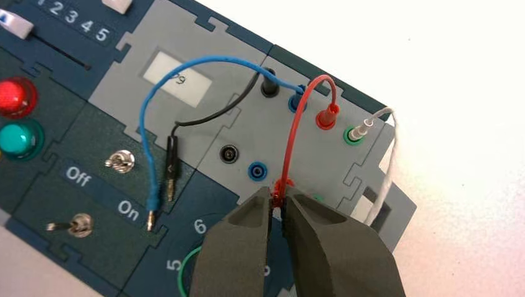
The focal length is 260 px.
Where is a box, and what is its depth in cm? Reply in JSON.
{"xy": [186, 99], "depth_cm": 19.6}
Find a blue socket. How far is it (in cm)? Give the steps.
Position in the image: (257, 170)
Edges: (257, 161), (257, 181)
Span in pixels = 181 − 161 = 20 px
Real span ≈ 1.4 cm
Depth = focal length × real span / span in pixels = 260 × 1.4 / 20 = 18.2 cm
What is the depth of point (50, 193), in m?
0.192
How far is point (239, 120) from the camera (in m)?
0.192
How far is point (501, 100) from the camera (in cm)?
27.2
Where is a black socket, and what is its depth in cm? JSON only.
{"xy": [231, 153], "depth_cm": 18.8}
